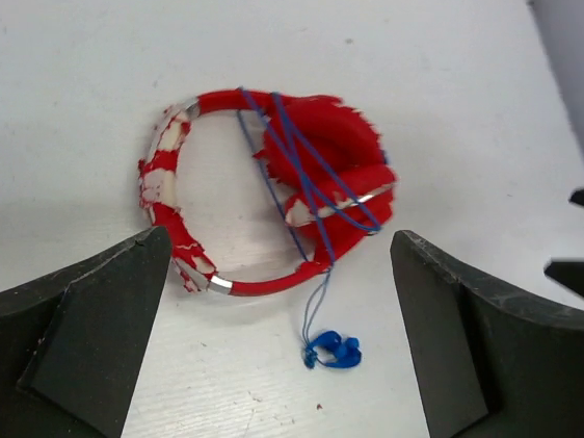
folded earcups in frame ... Yes
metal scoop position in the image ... Not in frame
Euclidean distance to the headband located at x=270, y=282 from fingertips ... 14.7 centimetres
